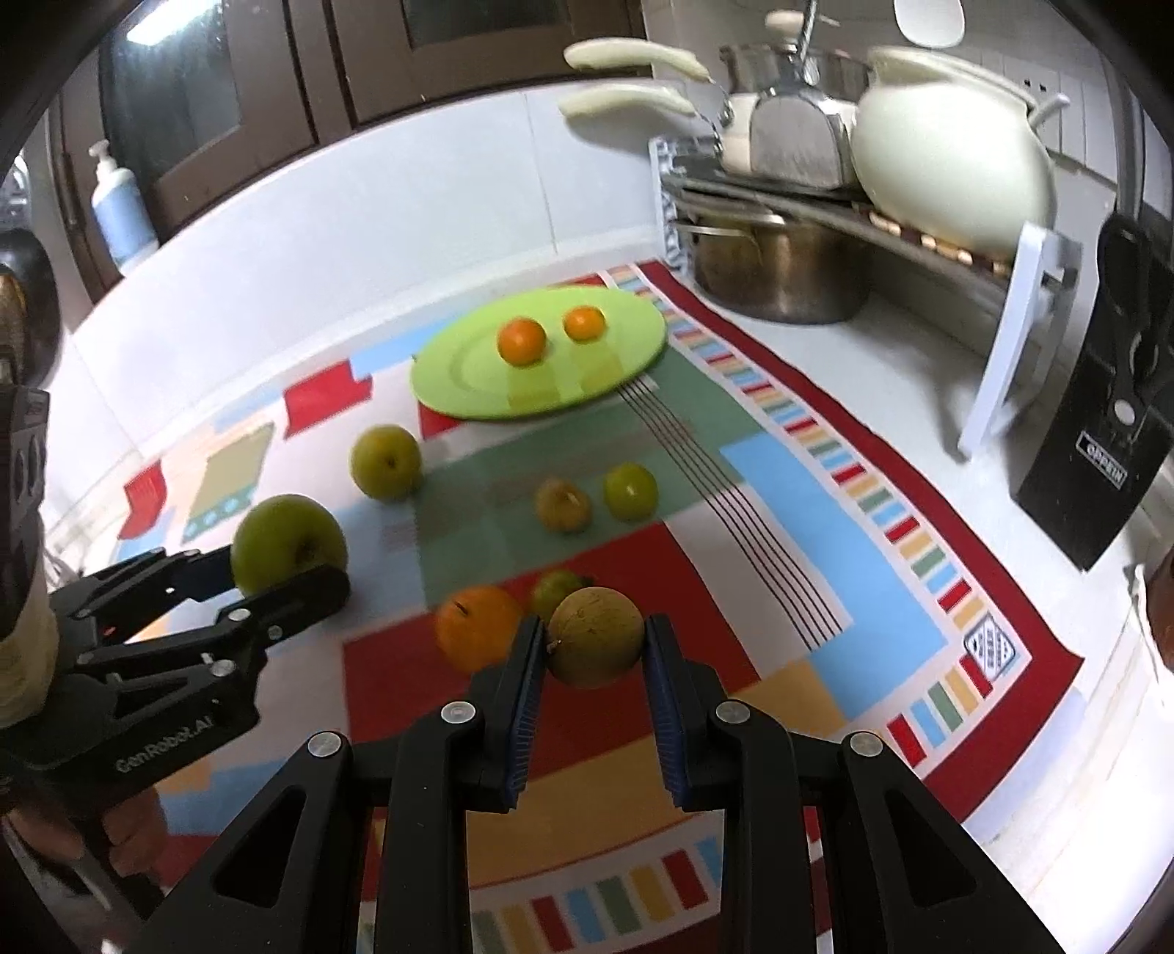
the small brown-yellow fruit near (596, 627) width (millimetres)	23
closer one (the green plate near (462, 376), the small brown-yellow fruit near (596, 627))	small brown-yellow fruit
